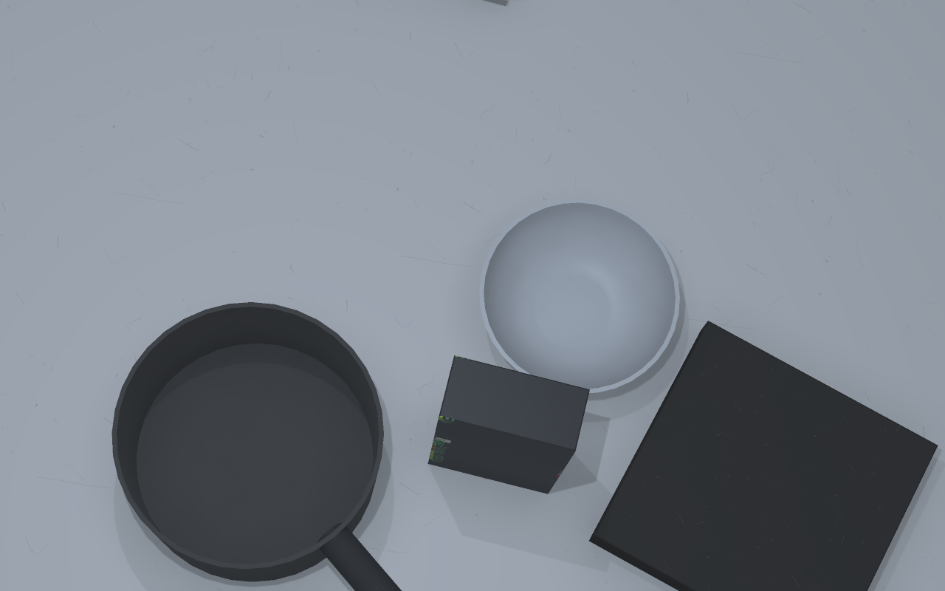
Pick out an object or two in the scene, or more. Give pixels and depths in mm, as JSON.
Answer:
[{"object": "pot", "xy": [252, 445], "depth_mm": 1295}, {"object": "box", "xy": [507, 425], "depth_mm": 1144}]

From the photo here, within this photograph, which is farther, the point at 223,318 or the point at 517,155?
the point at 517,155

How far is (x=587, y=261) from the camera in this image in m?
1.341

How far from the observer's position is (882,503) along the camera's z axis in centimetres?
128.5

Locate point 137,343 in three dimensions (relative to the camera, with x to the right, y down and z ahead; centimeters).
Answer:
(-22.9, 3.3, 131.2)

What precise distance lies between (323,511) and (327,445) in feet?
0.148

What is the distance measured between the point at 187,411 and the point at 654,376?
32.1 cm

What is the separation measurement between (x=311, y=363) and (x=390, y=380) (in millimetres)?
55

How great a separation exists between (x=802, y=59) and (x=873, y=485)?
0.319m

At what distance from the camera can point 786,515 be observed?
1.278 m

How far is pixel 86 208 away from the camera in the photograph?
4.376 feet

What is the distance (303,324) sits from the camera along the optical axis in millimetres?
1242

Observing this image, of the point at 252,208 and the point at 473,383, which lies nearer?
the point at 473,383

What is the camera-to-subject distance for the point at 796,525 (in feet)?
4.190

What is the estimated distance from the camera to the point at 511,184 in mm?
1358

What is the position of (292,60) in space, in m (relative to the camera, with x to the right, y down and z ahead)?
(-0.128, -0.167, 1.371)

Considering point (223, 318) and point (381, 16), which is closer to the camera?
point (223, 318)

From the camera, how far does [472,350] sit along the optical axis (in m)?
1.325
